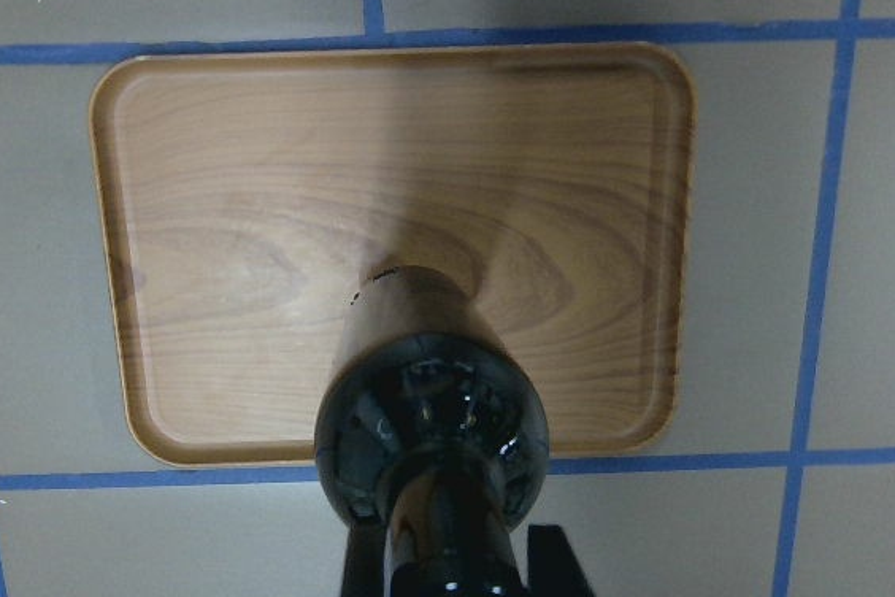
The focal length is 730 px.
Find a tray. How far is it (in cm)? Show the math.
Position in the image: (268, 178)
Edge pixels: (109, 262), (683, 247)
Size in pixels = √((683 - 109)² + (262 - 247)²) = 574 px
True size ≈ 31.3 cm
Depth = focal length · true size / size in pixels = 730 · 31.3 / 574 = 39.8 cm
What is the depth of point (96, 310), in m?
0.41
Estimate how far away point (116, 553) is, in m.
0.45
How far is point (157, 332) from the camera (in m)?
0.41
